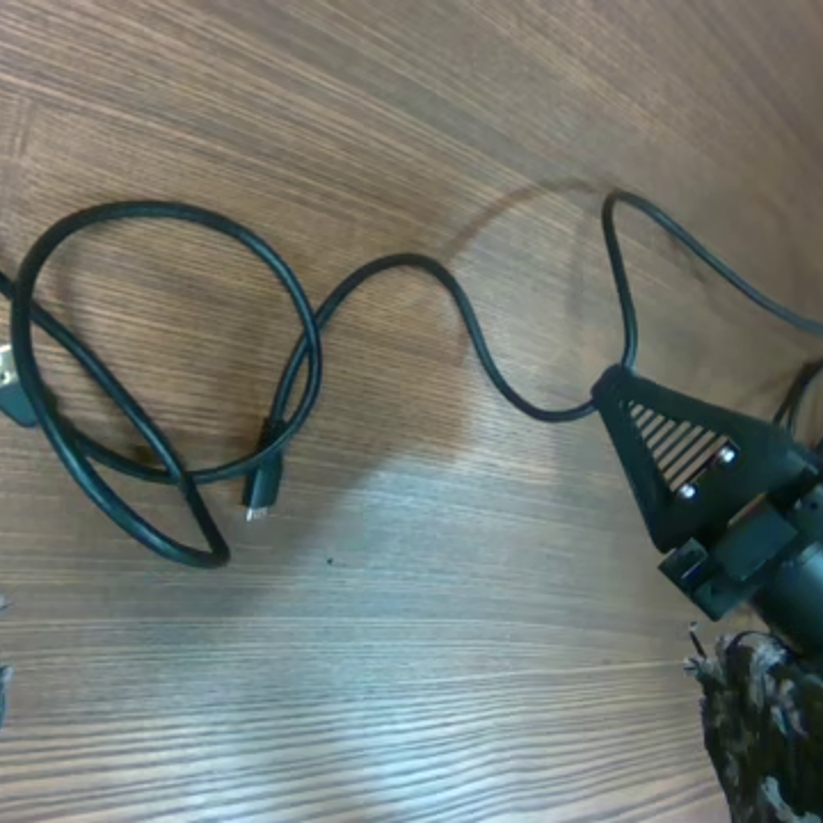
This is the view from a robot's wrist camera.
Query: How much approach distance remains between the fingertips and the small plug near (264, 478)? Give it in inches.
Result: 7.8 inches
Query: The small plug near (264, 478) sits on which side of the fingers, left or right?
Result: Left
